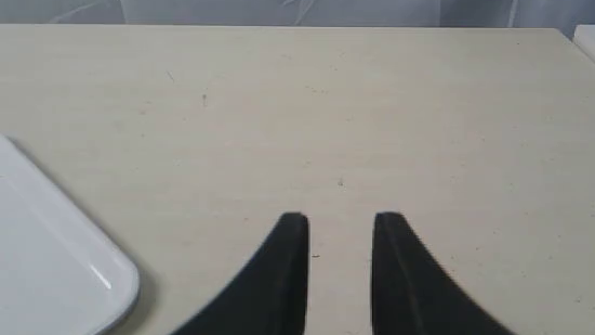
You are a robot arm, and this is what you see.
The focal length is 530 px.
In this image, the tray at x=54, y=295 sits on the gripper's left.
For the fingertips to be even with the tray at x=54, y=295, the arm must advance 158 mm.
